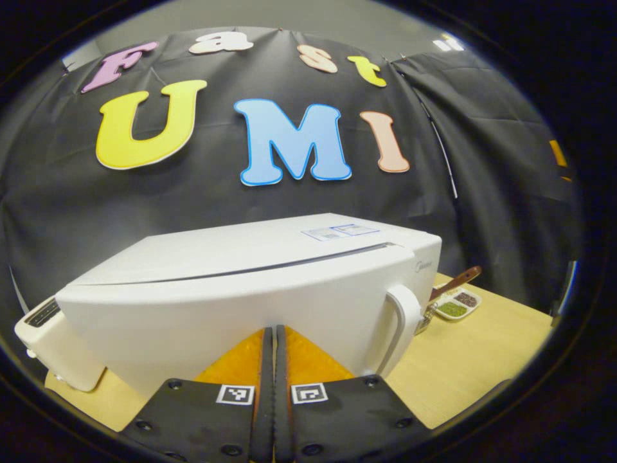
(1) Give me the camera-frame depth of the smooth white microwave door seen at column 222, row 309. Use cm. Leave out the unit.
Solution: 11.7
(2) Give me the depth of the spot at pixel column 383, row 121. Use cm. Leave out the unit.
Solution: 71.1
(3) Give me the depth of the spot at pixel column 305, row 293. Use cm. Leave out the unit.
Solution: 13.8
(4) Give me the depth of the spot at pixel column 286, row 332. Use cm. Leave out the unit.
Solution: 12.4
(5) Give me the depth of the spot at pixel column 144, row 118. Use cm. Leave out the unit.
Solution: 33.9
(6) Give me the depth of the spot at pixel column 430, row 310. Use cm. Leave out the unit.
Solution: 35.1
